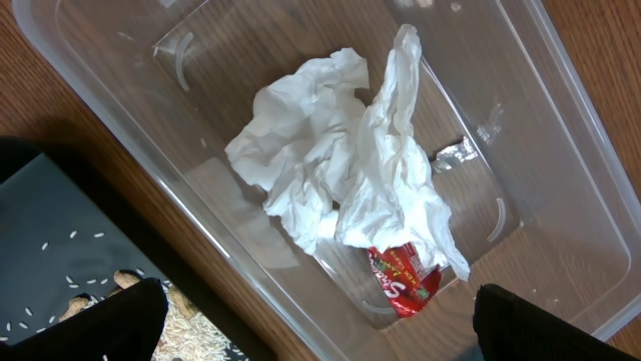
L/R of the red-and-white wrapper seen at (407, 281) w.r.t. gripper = Right
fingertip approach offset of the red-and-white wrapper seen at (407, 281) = 9.8 centimeters
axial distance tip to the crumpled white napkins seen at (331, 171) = 11.5 centimeters
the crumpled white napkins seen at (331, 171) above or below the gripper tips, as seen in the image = Above
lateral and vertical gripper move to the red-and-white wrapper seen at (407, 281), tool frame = Right by 5.9 centimeters and down by 8.6 centimeters
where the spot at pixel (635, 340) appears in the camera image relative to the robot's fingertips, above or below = Below
